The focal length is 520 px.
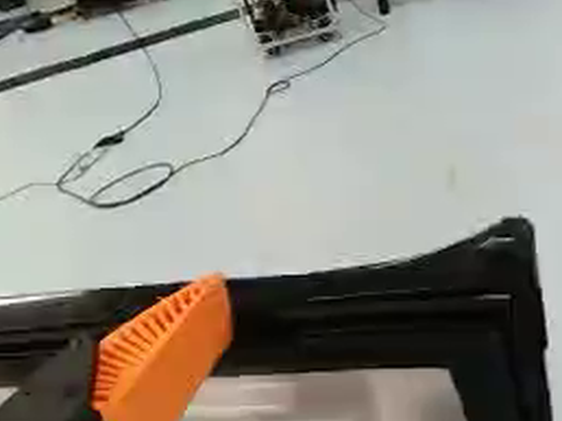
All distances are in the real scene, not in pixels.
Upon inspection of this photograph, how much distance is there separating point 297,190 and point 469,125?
25.89 inches

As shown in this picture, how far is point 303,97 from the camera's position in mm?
2490

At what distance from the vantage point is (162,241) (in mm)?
1876

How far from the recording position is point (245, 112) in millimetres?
2554

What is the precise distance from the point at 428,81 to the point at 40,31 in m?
4.867

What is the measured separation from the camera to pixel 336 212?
1.645 m

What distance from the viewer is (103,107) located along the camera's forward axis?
10.667ft

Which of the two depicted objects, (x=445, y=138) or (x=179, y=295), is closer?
(x=179, y=295)

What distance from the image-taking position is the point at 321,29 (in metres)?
3.021

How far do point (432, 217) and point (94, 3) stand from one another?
17.384 feet

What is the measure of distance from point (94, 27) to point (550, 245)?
4966 mm

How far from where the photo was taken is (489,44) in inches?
89.76

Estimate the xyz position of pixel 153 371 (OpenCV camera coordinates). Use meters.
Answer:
(-0.031, 0.041, 0.153)

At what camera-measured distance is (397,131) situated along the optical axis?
1927mm

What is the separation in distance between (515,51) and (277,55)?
1.423 m

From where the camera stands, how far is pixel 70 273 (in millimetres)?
1919

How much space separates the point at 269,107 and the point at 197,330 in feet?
7.825

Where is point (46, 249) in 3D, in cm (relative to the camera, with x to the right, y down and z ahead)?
(-76.6, 12.4, 210.6)

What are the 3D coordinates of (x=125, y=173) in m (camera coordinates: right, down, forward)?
(-0.608, -0.162, 2.411)
